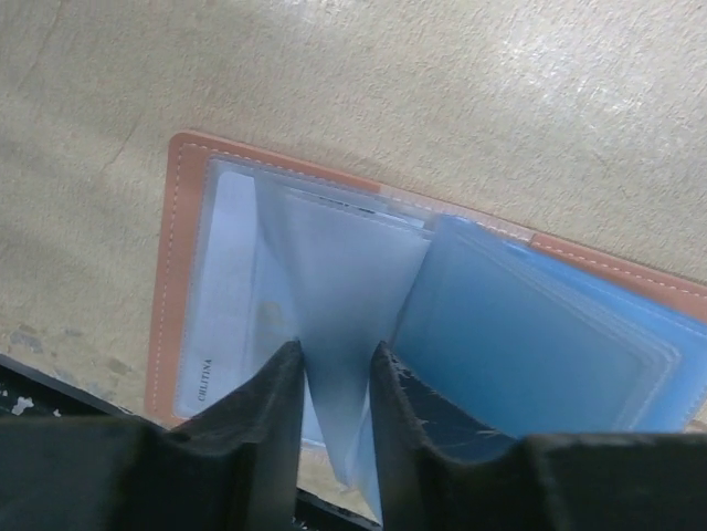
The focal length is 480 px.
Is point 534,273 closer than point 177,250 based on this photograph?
Yes

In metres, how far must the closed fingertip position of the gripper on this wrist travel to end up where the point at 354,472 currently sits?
0.05

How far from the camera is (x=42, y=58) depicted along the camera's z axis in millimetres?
133

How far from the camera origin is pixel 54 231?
153 mm

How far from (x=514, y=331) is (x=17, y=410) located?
0.18 metres

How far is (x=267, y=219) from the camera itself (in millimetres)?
138

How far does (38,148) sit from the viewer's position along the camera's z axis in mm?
143

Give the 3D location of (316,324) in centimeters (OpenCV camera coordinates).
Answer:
(-1.1, 1.8, 14.2)

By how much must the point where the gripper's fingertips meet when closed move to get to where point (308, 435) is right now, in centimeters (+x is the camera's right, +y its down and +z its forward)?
(-1.1, 3.1, 1.9)

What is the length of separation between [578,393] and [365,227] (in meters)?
0.07

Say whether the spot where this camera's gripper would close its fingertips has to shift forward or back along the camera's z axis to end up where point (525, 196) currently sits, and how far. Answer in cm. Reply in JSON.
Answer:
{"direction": "back", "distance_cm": 1.8}

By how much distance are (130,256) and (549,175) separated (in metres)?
0.13

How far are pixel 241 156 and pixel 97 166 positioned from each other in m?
0.05

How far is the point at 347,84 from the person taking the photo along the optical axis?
0.12m

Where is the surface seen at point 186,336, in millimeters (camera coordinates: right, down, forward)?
(-57, 24, 161)

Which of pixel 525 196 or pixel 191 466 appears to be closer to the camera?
pixel 191 466

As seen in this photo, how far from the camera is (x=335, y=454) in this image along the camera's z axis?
0.16 metres

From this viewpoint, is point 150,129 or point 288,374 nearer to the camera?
point 288,374

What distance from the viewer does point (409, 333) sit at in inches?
5.57

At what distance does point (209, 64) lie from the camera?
0.420 feet

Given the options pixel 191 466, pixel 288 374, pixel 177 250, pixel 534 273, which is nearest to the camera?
pixel 191 466

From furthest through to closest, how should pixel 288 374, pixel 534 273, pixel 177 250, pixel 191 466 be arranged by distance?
pixel 177 250 → pixel 534 273 → pixel 288 374 → pixel 191 466

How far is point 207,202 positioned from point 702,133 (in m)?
0.13

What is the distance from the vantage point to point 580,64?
0.383ft

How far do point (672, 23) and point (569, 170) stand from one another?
0.125ft

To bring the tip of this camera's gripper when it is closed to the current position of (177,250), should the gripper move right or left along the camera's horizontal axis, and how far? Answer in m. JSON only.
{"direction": "left", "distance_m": 0.050}

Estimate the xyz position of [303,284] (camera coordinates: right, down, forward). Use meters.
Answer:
(-0.015, 0.006, 0.140)
